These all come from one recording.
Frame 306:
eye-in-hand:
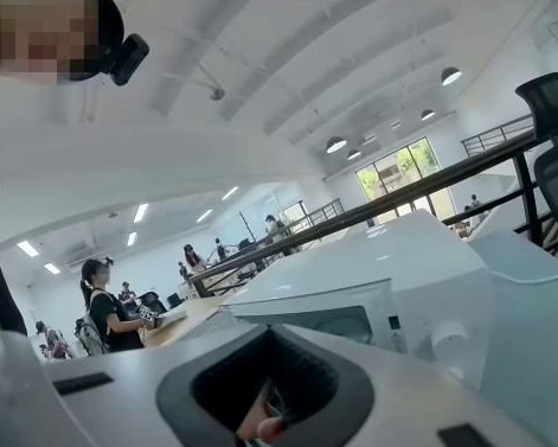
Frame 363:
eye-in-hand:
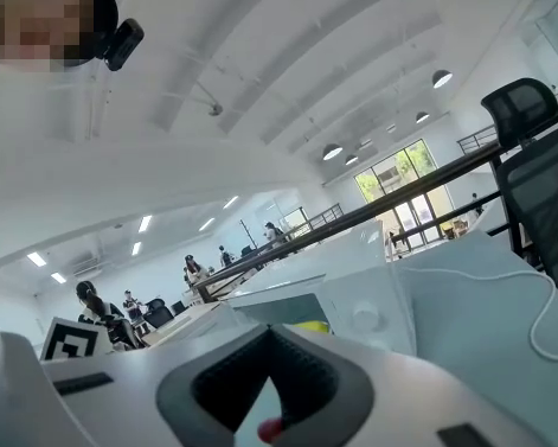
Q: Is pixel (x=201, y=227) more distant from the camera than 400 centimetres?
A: yes
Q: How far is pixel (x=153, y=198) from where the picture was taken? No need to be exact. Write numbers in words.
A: two hundred eighteen centimetres
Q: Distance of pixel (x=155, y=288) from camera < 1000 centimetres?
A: yes
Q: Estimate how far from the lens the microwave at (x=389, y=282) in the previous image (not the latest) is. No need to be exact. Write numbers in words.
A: eighteen centimetres
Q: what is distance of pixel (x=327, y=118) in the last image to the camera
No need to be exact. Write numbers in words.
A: four hundred eighty-two centimetres
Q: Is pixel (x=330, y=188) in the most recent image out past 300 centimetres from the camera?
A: yes
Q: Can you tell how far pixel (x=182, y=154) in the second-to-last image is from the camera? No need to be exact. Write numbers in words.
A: two hundred fifty-eight centimetres
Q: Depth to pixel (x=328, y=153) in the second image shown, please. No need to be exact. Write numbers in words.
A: four hundred twelve centimetres
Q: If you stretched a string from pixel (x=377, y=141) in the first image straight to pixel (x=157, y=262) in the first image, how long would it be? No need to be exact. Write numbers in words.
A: seven hundred eighty-four centimetres
